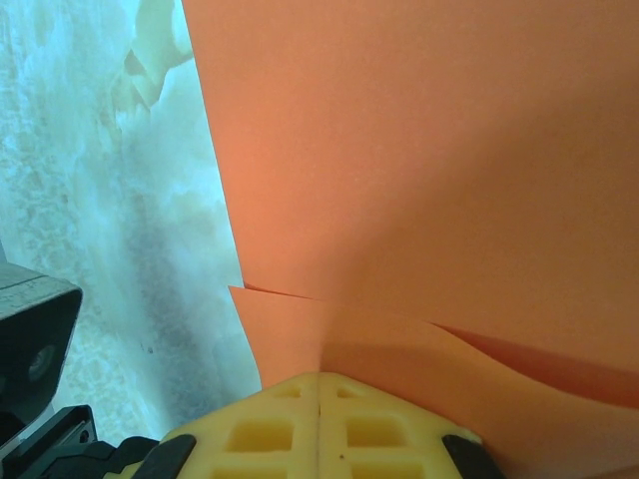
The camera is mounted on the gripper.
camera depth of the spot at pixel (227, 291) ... 0.116 meters
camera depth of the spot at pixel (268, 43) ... 0.081 meters
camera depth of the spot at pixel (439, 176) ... 0.061 meters
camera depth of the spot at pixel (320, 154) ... 0.077 meters
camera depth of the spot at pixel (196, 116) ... 0.106 meters
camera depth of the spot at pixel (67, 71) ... 0.169 meters
